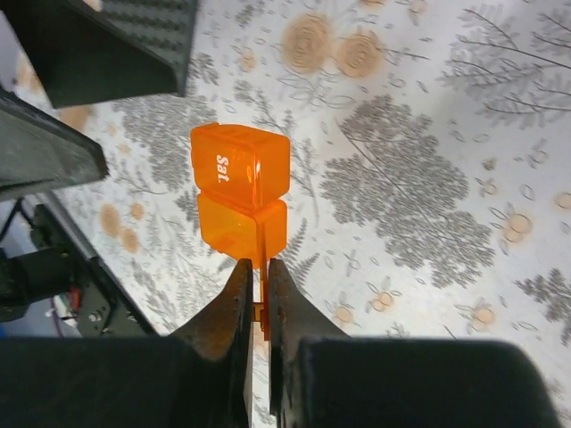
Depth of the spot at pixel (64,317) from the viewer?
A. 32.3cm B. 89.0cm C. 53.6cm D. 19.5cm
C. 53.6cm
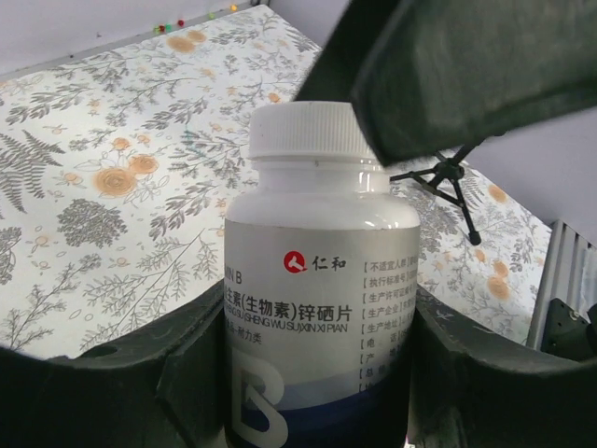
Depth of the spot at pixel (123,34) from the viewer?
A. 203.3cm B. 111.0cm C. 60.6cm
C. 60.6cm
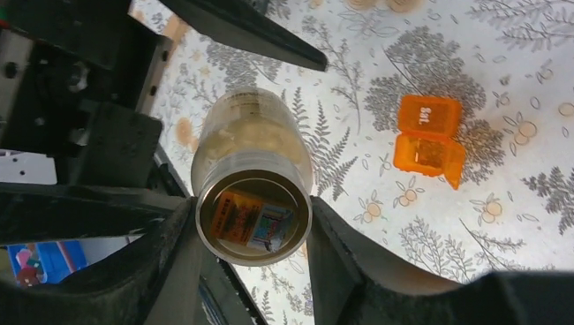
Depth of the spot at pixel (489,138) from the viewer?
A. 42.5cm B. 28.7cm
B. 28.7cm
